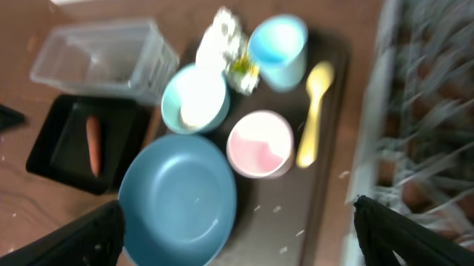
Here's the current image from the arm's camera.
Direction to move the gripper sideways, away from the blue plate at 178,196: right.
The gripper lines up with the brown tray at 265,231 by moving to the right.
